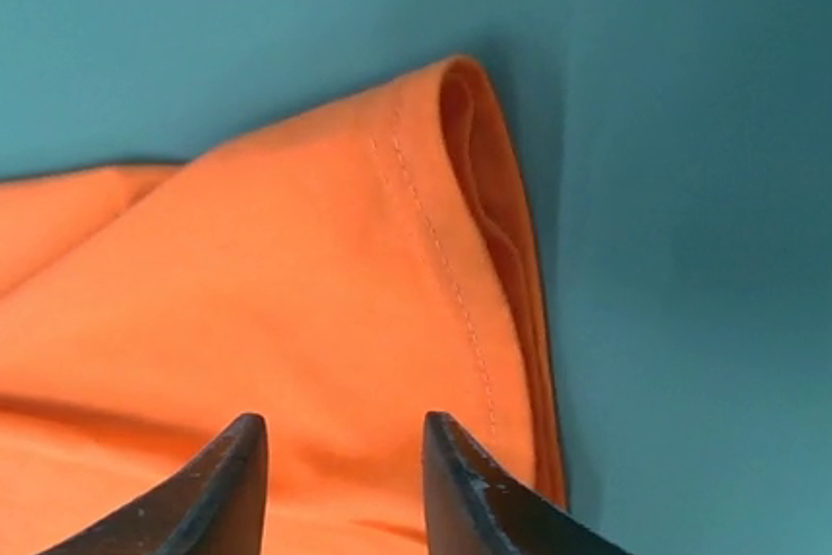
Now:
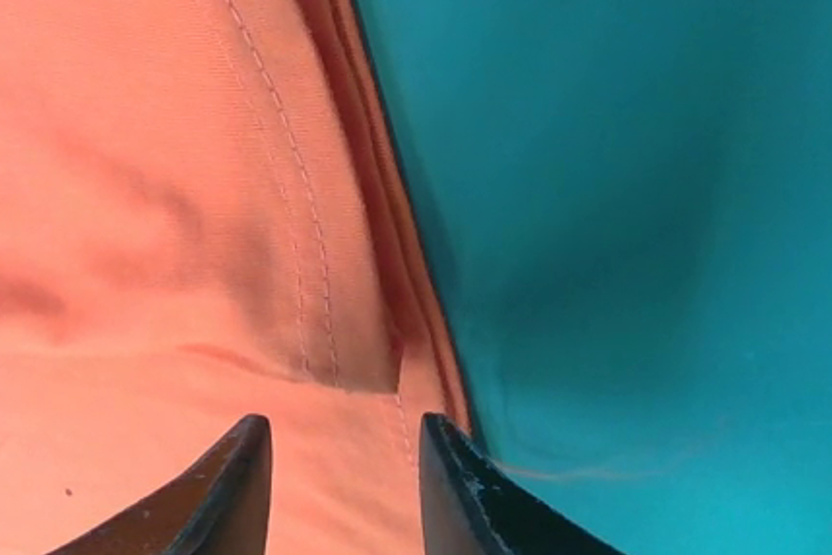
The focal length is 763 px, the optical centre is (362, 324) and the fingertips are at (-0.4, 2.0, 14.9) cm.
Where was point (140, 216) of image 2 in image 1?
[346, 423]
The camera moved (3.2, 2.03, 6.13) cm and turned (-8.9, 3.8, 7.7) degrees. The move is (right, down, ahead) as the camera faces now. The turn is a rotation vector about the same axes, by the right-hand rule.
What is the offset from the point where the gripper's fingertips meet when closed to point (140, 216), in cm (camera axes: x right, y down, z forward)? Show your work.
In image 1: (346, 423)
Lens distortion: small
With the camera's turn undone = (346, 423) rotated by (8.9, -3.8, -7.7) degrees = (301, 309)
Disparity in x = 301 - 140 = 161 px
Pixels from centre = 301 - 362 = -61 px
Depth = (focal length * move right - pixels from centre * move ahead) / disparity = (763 * 3.2 - (-61) * 6.13) / 161 = (2441.6 - (-373.93)) / 161 = 2815.53 / 161 = 17.5 cm
Right of the camera = (x - centre x) * depth / focal length = (140 - 362) * 17.5 / 763 = -5.1 cm
Down from the camera = (y - centre y) * depth / focal length = (216 - 324) * 17.5 / 763 = -2.5 cm
Offset = (right, down, depth) - fingertips = (-5.1, -2.5, 17.5) - (-0.4, 2.0, 14.9) = (-4.7, -4.5, 2.6) cm
Would closing now pinch that exact spot? no
